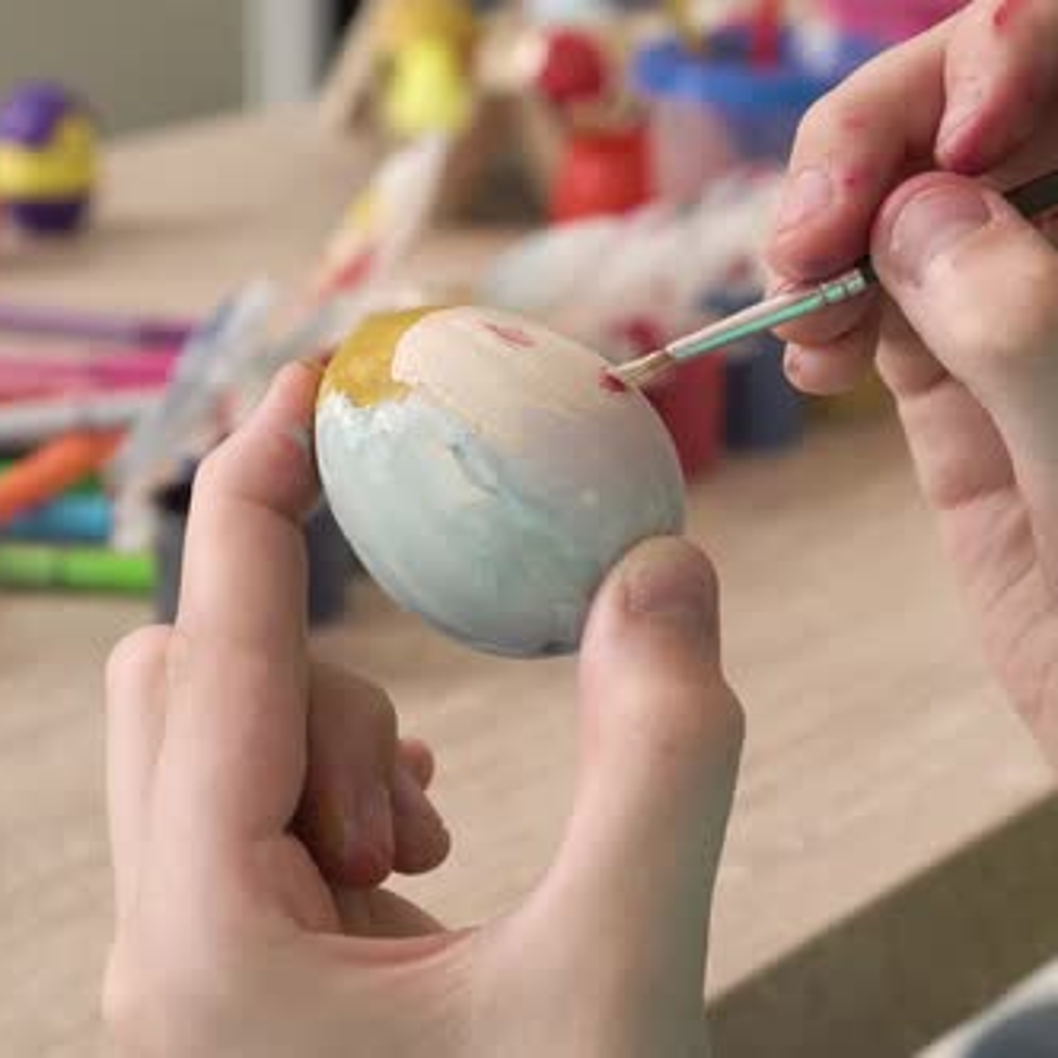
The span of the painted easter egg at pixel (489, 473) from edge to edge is 0.047 m.
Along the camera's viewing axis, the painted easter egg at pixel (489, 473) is 0.578 m out.
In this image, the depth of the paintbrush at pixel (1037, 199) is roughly 0.616 m.
